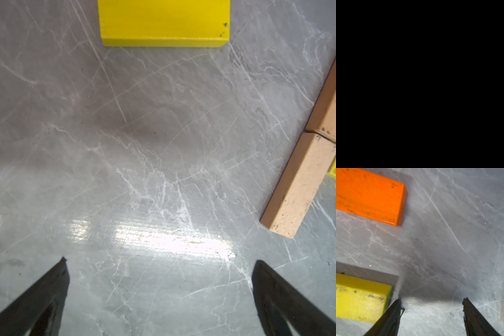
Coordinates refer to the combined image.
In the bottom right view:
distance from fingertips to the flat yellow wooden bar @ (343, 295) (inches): 3.0
